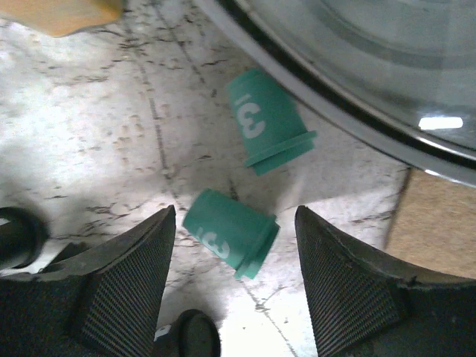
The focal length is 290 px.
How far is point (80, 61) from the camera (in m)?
0.152
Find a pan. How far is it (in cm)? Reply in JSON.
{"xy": [357, 67], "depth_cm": 14.4}
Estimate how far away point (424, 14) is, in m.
0.138
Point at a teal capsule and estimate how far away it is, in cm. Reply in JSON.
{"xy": [229, 233], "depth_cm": 13.1}
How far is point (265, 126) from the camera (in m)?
0.125
